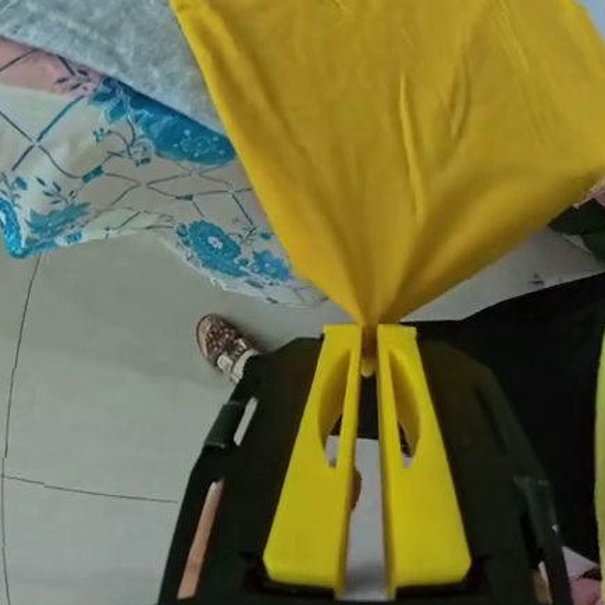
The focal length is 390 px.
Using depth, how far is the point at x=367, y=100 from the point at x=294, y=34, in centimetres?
7.2
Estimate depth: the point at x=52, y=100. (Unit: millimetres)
192
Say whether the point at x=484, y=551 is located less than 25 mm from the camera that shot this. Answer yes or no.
No.
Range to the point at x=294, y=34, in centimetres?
24.5
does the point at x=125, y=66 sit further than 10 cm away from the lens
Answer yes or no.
Yes.
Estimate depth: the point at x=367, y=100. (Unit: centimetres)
25.7
